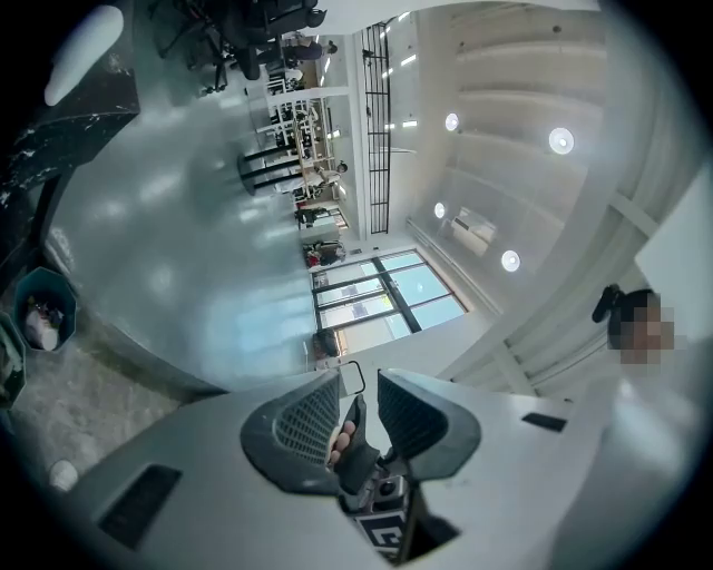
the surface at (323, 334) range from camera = 3.94m
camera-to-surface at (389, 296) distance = 5.38m
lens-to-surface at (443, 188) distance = 5.67m
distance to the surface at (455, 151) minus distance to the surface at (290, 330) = 2.13m
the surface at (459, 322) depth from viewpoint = 4.21m
